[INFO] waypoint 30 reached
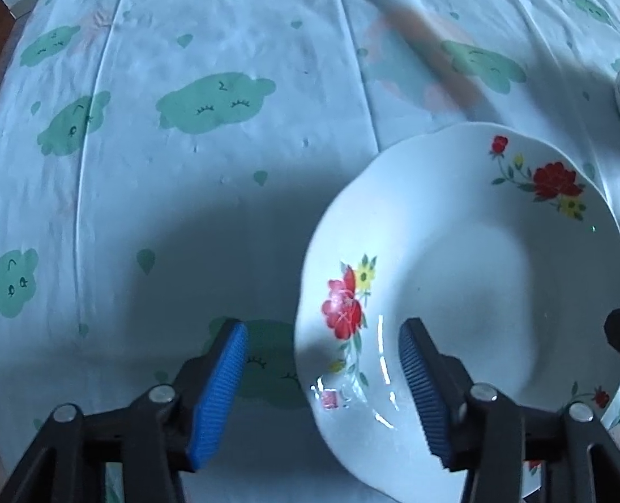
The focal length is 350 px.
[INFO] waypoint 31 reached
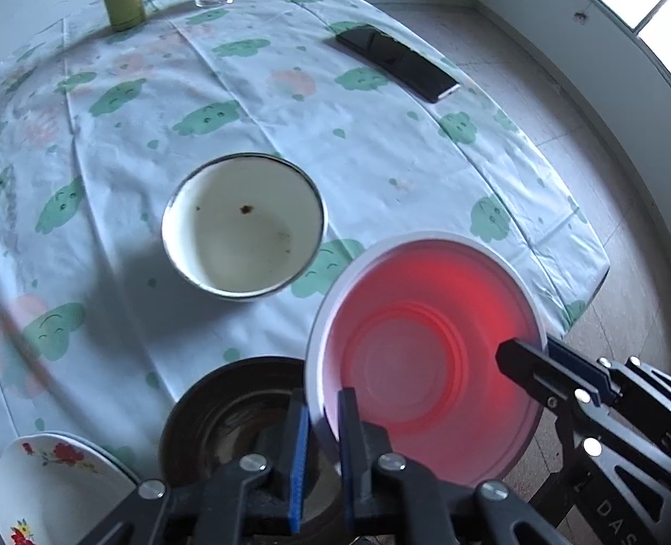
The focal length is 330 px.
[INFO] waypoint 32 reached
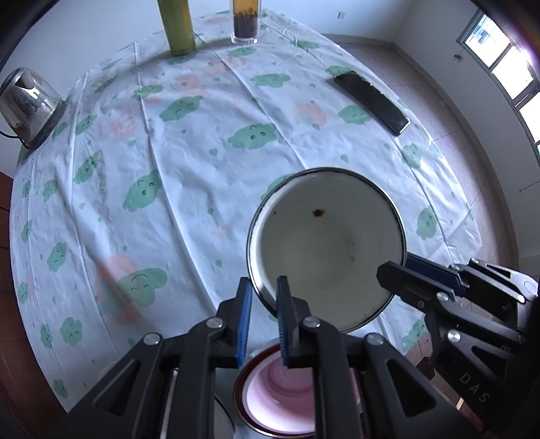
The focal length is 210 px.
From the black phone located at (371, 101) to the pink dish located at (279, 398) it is 46.8 cm.
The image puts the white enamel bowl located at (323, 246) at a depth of 16.3 cm.
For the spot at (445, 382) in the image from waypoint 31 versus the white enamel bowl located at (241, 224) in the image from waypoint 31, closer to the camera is the spot at (445, 382) in the image from waypoint 31.
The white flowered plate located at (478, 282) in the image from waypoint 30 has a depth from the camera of 16.1 cm.
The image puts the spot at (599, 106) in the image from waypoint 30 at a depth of 18.8 cm.
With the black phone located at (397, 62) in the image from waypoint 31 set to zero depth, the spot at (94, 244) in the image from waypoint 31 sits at -13.0 cm.
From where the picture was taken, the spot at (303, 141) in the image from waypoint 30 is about 18.2 cm away.
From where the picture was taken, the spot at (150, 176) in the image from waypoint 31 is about 25.0 cm away.
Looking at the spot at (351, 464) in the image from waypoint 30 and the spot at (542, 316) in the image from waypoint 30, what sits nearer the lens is the spot at (351, 464) in the image from waypoint 30.
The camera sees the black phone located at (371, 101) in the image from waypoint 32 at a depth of 28.2 cm.
